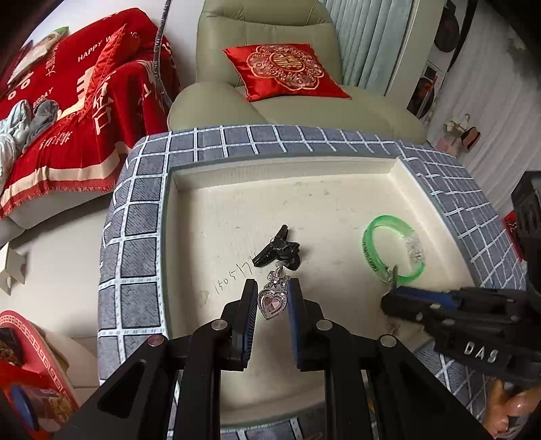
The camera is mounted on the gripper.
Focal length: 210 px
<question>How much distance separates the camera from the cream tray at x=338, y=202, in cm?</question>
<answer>21.6 centimetres</answer>
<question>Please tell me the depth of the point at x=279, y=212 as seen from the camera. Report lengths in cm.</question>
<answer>19.8 centimetres</answer>
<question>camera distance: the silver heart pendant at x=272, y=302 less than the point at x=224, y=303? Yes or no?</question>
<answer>Yes</answer>
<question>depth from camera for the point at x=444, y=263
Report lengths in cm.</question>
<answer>19.0 centimetres</answer>
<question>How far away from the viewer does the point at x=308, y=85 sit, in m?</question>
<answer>0.624 metres</answer>
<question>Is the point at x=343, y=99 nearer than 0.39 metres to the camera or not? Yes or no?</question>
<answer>No</answer>
